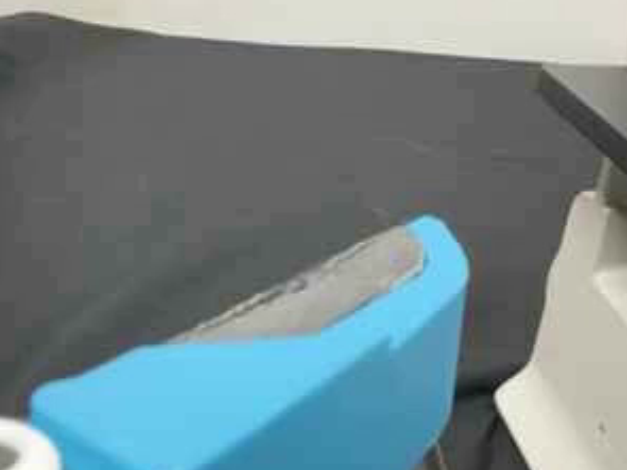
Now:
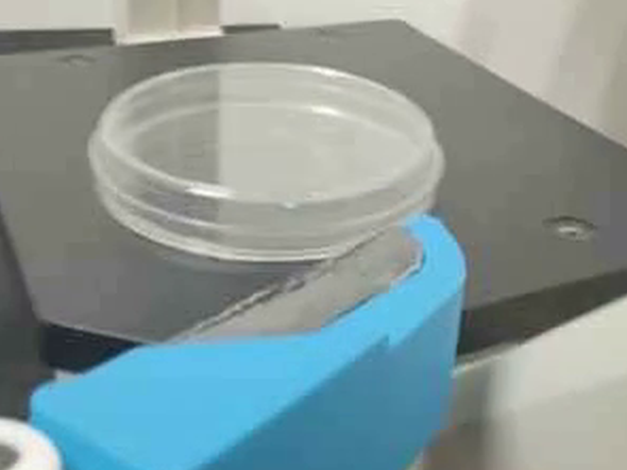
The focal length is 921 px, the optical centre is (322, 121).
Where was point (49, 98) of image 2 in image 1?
out of view
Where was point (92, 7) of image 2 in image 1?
[467, 35]
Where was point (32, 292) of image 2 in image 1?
out of view
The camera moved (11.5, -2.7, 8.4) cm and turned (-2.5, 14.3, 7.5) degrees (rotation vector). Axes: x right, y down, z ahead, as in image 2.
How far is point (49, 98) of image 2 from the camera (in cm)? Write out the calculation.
In image 1: out of view, so can't triangulate
Estimated depth ≈ 29.0 cm
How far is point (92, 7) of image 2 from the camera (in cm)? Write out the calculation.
In image 1: (467, 35)
Lens distortion: small
Without the rotation = (467, 35) rotated by (2.5, -14.3, -7.5) degrees = (221, -8)
Parallax in x = 221 - 92 = 129 px
Pixels from centre = 221 - 322 = -101 px
Depth = (focal length * move right - pixels from centre * move ahead) / parallax = (921 * 11.5 - (-101) * 8.4) / 129 = (10591.5 - (-848.4)) / 129 = 11439.9 / 129 = 88.7 cm
